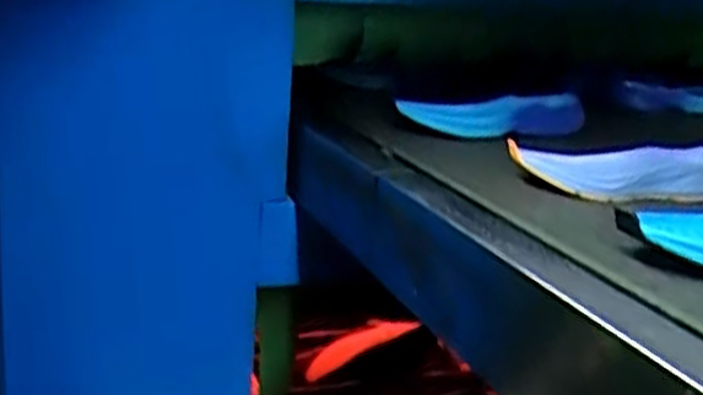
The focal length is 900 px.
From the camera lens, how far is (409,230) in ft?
2.407

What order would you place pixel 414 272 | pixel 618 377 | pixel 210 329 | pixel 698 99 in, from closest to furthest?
pixel 414 272 < pixel 618 377 < pixel 210 329 < pixel 698 99

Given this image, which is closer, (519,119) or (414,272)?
(414,272)

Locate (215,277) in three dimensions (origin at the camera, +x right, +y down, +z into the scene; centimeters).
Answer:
(-15.6, 9.2, 102.6)

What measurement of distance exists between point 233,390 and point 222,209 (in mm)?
372

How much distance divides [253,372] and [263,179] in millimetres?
350

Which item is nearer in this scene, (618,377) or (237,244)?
(618,377)

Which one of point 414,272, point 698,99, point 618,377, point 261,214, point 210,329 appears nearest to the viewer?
point 414,272

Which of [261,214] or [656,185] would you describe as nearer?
[656,185]

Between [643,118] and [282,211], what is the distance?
25.32 inches

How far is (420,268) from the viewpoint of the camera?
73.7 centimetres

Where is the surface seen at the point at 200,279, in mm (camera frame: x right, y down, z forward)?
(-173, 93, 1026)

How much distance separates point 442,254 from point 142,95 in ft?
0.854

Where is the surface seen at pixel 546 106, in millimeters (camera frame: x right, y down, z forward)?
(237, -111, 1096)

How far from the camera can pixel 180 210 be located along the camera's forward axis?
0.899 meters

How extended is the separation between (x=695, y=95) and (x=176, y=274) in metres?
0.882

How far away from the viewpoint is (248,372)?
1.186m

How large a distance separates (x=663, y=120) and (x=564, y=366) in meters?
0.684

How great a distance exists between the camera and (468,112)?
1055mm

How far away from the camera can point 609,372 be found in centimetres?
82.9

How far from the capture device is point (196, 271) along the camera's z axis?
1010mm

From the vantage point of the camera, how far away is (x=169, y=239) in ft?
3.135

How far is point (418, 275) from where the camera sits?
741 mm
